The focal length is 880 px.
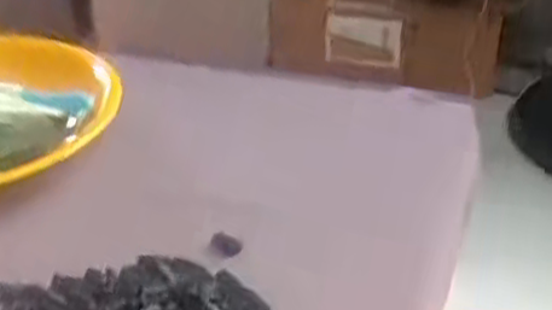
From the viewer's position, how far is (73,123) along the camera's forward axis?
0.674 meters

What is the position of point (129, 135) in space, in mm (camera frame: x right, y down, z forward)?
(-120, -16, 718)

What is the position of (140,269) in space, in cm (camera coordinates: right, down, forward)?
(-8.2, 7.0, 53.0)

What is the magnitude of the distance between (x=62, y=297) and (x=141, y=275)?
49 mm

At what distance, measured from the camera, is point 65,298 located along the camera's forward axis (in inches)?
19.90

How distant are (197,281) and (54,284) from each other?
0.086 meters

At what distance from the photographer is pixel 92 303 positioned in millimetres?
502

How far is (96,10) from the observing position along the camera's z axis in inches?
73.05

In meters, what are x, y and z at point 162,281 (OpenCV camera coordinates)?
(-0.067, 0.075, 0.520)

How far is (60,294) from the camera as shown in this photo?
0.508 m

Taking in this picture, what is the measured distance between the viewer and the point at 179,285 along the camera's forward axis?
1.695ft

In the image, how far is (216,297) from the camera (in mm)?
510

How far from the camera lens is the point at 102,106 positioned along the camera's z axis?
668 mm

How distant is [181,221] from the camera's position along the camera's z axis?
657 millimetres
